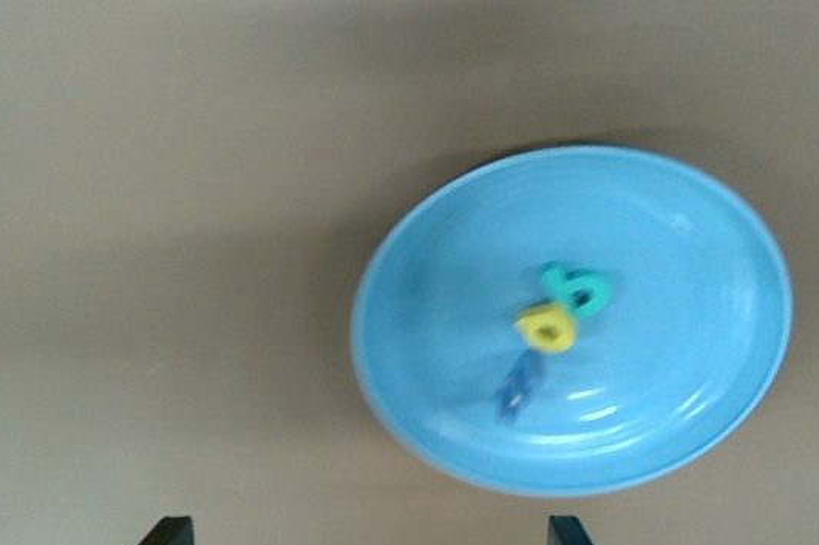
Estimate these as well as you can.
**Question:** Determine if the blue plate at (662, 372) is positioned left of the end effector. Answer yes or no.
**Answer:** no

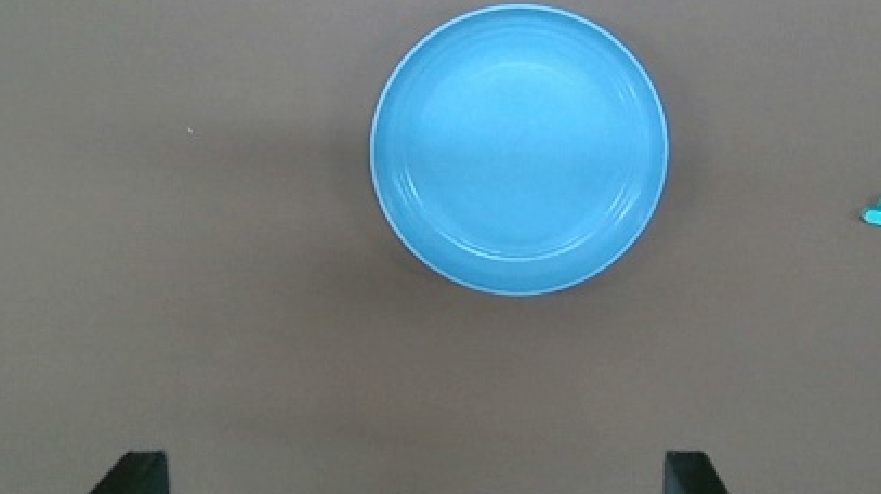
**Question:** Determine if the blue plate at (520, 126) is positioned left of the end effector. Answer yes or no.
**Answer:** no

